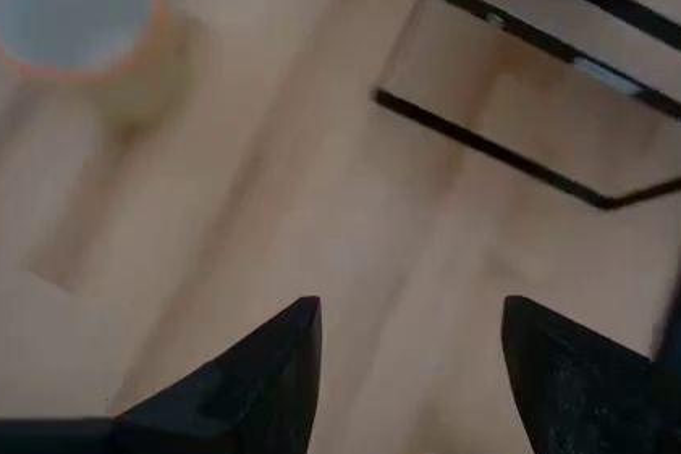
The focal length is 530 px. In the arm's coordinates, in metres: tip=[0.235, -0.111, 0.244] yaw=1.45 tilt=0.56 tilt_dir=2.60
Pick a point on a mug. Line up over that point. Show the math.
Mug: at (81, 18)
Going straight down, the gripper lands at: (293, 320)
Error right in the picture ≈ -0.120 m
Error up in the picture ≈ 0.149 m
Picture right, in the arm's axes = (cos(yaw), sin(yaw)) = (cos(1.45), sin(1.45)) = (0.121, 0.993)
Picture up, in the arm's axes = (-sin(yaw), cos(yaw)) = (-0.993, 0.121)
Move = error right × picture right + error up × picture up = -0.120 × (0.121, 0.993) + 0.149 × (-0.993, 0.121) = (-0.162, -0.101) m
Target = tip + move = (0.235, -0.111) + (-0.162, -0.101) = (0.073, -0.212) m
Distance to move = √((-0.162)² + (-0.101)²) = 0.191 m
Lined up to begin with (within 0.02 m)? 0.191 ≥ 0.02, so no
